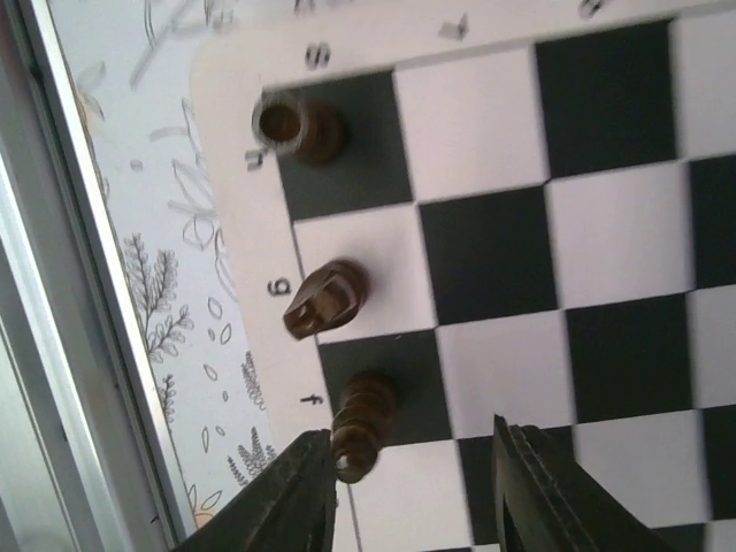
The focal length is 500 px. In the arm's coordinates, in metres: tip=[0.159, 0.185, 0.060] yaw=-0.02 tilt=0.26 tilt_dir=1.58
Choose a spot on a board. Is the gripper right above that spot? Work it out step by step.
Board: at (606, 194)
Where the gripper would land: (427, 360)
Offset right in the image: about 0.050 m
Offset up in the image: about 0.048 m
Image right, in the arm's axes = (cos(yaw), sin(yaw)) = (cos(-0.02), sin(-0.02)) = (1.000, -0.020)
Image up, in the arm's axes = (-sin(yaw), cos(yaw)) = (0.020, 1.000)
Move = offset right * image right + offset up * image up = 0.050 * (1.000, -0.020) + 0.048 * (0.020, 1.000) = (0.051, 0.047) m
Goal = tip + move = (0.159, 0.185) + (0.051, 0.047) = (0.210, 0.232) m
Distance to move = sqrt(0.051^2 + 0.047^2) = 0.069 m
Lined up (within 0.02 m)? 0.069 >= 0.02, so no
